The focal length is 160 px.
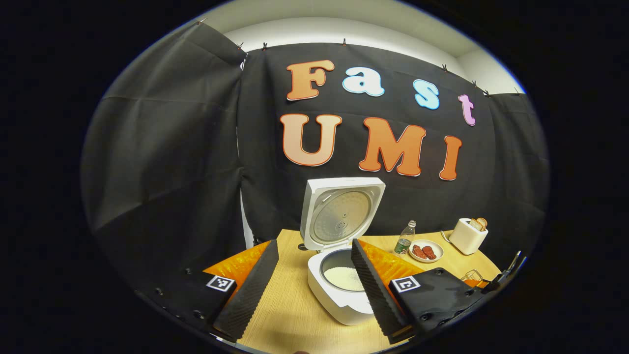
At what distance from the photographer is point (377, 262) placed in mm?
96

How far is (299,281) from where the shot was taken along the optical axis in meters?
0.438

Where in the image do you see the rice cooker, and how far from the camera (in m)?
[339, 290], 0.271 m

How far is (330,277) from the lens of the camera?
0.383 meters

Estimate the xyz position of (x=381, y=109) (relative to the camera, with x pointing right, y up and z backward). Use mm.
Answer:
(351, 408, -691)

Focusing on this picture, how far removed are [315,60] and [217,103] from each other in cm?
61.7

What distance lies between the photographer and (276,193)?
3.179ft

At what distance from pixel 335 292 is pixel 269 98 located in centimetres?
103.3

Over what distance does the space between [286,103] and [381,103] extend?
512mm

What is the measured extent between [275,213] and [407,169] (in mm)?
861

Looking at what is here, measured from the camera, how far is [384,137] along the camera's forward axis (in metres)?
0.711

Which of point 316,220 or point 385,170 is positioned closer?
point 316,220

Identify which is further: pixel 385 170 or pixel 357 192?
pixel 385 170

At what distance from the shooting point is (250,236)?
1.011m

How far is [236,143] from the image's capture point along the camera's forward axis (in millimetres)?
838

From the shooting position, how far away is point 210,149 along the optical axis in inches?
25.07

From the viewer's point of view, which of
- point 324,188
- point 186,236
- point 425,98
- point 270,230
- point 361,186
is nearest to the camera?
point 324,188

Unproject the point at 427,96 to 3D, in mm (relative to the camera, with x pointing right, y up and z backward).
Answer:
(670, 555, -616)
